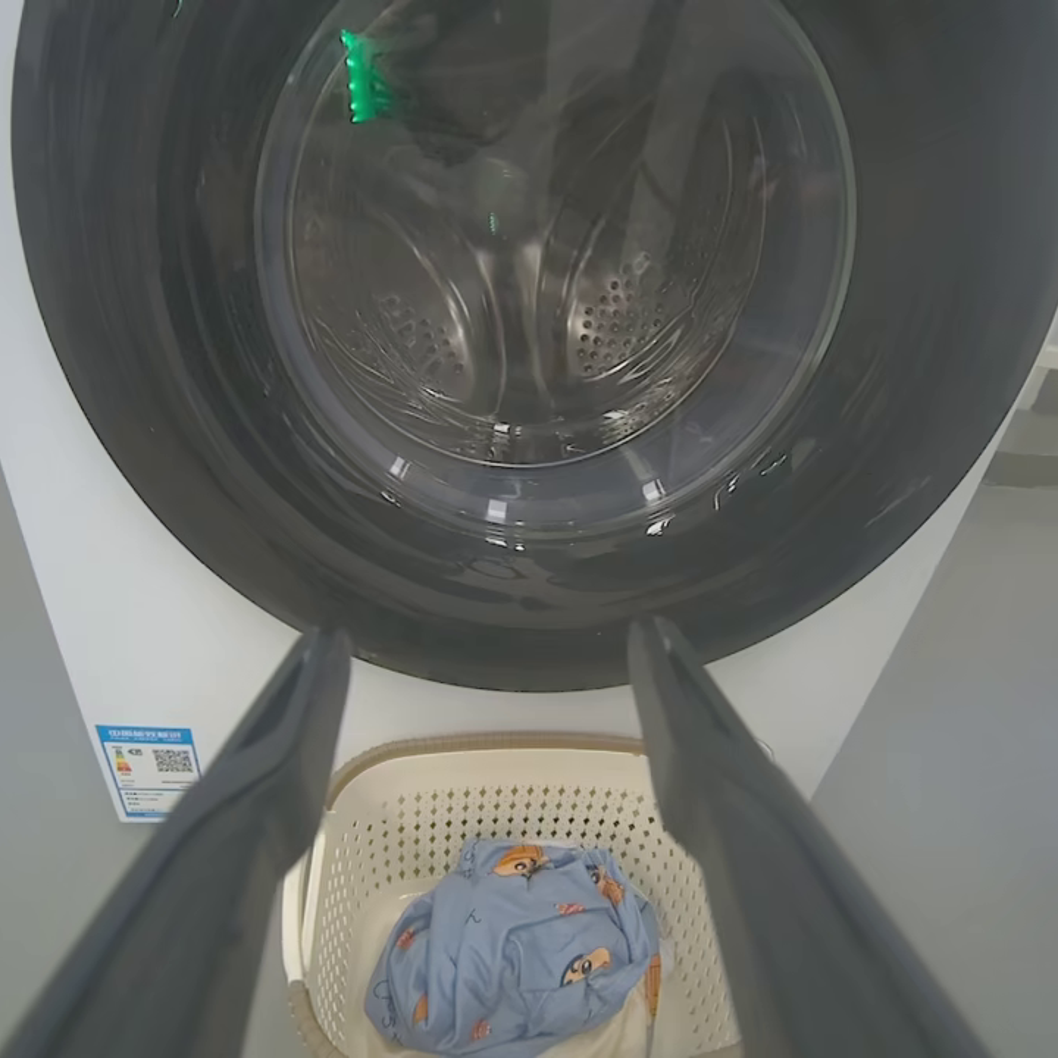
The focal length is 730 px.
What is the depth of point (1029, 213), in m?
0.307
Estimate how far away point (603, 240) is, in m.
0.398
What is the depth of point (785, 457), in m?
0.396
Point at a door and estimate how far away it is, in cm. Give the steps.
Location: (980, 293)
Edge pixels: (53, 346), (1039, 346)
Span in the image = 1039 - 53 = 986 px
Physical span ≈ 45.6 cm
Distance = focal length · physical span / span in the image = 730 · 45.6 / 986 = 33.8 cm
